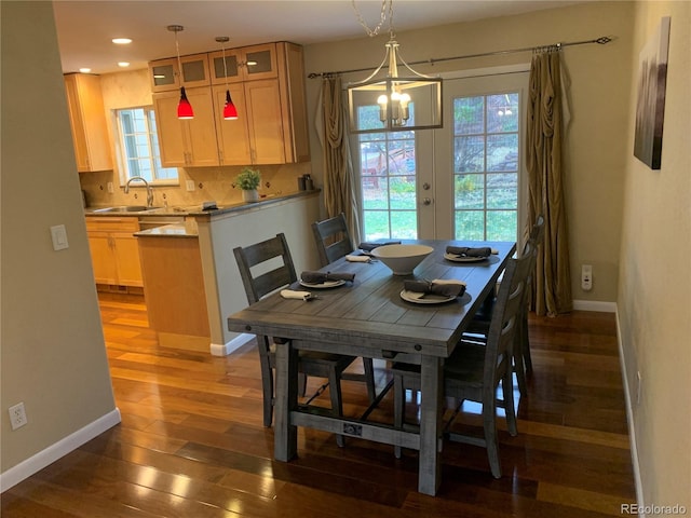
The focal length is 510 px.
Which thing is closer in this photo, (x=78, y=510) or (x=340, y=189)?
(x=78, y=510)

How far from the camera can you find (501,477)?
89.9 inches

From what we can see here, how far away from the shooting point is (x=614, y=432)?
2574 mm

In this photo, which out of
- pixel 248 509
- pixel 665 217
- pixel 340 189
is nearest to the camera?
pixel 665 217

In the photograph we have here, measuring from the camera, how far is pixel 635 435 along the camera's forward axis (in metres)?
2.31

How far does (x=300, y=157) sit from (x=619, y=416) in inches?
138

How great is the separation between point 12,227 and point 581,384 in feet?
10.4

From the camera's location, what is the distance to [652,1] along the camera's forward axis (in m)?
2.53

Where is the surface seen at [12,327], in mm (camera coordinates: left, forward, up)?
(1565, 2414, -322)

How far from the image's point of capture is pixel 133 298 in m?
5.76

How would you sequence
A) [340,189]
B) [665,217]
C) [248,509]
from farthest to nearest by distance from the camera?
[340,189]
[248,509]
[665,217]

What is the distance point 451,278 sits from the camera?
2697 mm

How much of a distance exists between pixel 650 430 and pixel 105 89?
650 centimetres

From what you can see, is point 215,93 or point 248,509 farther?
point 215,93

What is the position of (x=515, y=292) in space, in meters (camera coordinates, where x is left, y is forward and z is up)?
(-0.75, 2.28, -0.15)

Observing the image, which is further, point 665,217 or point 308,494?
point 308,494

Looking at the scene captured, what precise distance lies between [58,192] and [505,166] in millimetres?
3418

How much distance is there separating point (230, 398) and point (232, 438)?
0.49 meters

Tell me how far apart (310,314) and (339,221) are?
1448mm

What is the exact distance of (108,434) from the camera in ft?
9.43

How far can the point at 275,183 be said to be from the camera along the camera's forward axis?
5461 millimetres

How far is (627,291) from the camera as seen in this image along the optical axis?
314 centimetres

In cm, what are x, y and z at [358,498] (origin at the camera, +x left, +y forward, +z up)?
(-6, 221, -103)
